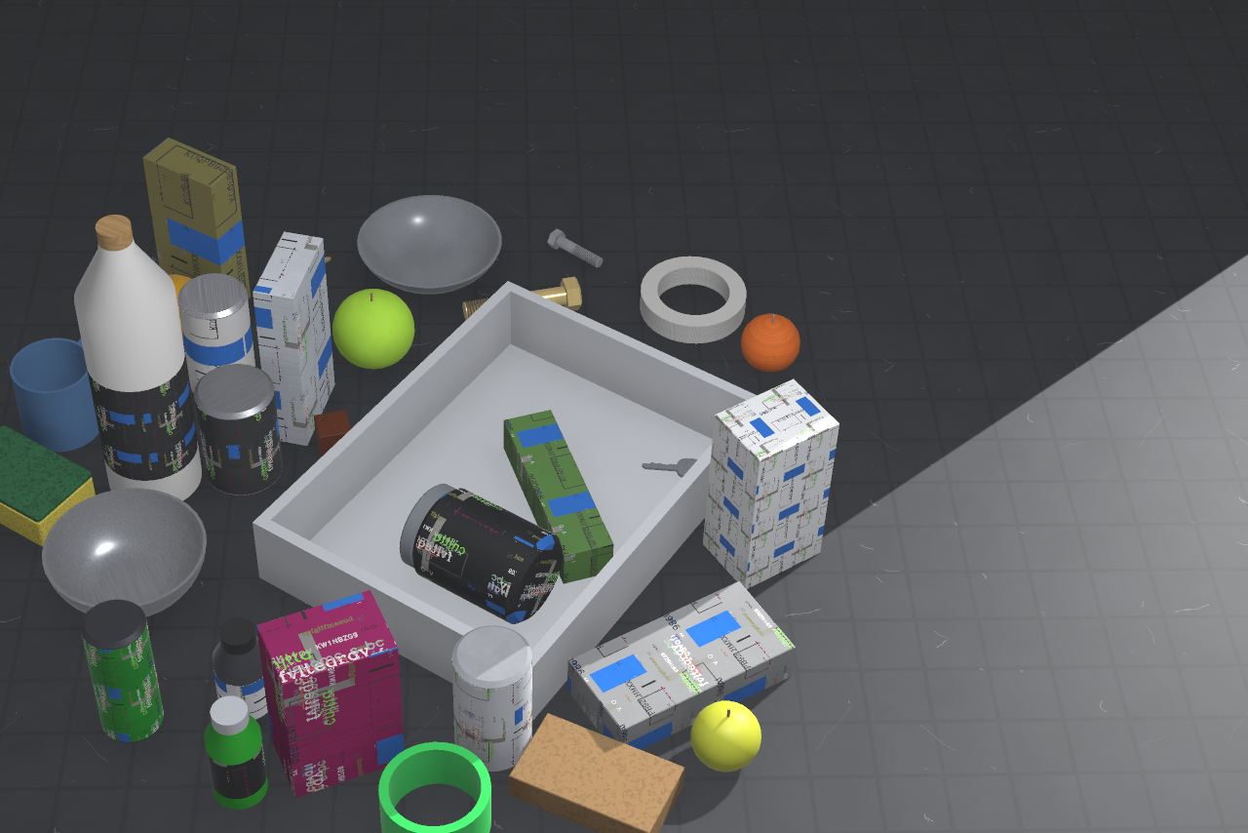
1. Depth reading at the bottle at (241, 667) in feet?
5.9
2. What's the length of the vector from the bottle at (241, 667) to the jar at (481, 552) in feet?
0.8
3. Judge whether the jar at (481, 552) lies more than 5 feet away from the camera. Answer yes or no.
yes
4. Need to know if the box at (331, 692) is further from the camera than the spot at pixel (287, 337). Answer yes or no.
no
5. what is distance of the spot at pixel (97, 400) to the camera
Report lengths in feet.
6.4
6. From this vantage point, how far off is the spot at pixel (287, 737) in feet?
5.7
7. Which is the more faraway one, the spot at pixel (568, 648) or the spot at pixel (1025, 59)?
spot at pixel (1025, 59)
